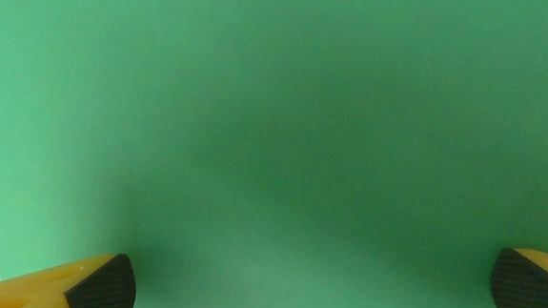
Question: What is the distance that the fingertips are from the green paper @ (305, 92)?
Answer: Something like 0.044 meters.

